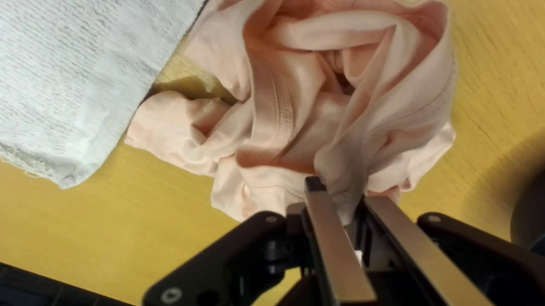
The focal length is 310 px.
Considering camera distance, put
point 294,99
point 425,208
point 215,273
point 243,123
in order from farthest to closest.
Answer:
1. point 425,208
2. point 243,123
3. point 294,99
4. point 215,273

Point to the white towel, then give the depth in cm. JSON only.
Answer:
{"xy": [77, 72], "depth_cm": 25.7}

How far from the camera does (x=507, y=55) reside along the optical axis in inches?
8.52

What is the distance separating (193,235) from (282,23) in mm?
326

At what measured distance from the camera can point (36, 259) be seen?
1.715ft

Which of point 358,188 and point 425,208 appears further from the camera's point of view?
point 425,208

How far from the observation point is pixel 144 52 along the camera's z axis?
0.239 metres

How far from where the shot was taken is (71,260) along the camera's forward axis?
51.6 cm

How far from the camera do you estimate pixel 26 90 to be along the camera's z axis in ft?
0.903

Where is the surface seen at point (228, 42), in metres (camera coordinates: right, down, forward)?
(-0.029, -0.073, 0.203)

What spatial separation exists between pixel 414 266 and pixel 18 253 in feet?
2.096

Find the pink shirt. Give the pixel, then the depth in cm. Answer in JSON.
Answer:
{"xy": [294, 106], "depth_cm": 17.7}

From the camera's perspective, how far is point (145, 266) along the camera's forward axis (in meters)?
0.508

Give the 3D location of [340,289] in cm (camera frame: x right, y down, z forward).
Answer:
(1.6, 3.2, 7.4)

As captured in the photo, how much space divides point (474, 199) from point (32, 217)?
0.551m

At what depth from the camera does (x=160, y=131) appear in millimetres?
278

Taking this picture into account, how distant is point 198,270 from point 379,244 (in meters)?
0.067

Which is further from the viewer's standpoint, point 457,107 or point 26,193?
point 26,193

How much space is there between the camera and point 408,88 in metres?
0.135
